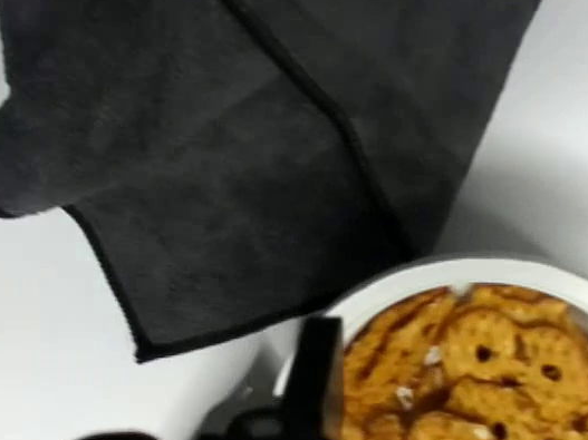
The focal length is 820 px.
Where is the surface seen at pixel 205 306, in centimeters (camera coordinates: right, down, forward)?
(-3.5, 3.5, 33.8)

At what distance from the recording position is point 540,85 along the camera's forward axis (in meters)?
0.296

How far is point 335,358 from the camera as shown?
139mm

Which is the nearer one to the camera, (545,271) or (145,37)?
(545,271)

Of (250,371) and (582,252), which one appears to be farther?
(250,371)

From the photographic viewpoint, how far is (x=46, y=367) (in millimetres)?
383

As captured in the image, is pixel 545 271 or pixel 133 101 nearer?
pixel 545 271

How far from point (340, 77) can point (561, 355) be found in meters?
0.131

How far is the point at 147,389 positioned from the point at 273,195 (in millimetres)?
117

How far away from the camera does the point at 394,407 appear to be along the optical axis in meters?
0.306

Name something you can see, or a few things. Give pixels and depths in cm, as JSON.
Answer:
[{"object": "cloth", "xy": [262, 74], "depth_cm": 30.3}]

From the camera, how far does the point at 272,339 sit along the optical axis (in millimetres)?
355

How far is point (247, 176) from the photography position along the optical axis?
317 mm

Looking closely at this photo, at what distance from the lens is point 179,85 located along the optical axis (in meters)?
0.300

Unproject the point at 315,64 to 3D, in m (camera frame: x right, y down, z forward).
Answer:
(0.008, -0.056, 0.300)

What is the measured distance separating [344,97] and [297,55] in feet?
0.074

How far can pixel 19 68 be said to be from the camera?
0.293m

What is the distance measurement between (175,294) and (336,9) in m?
0.129
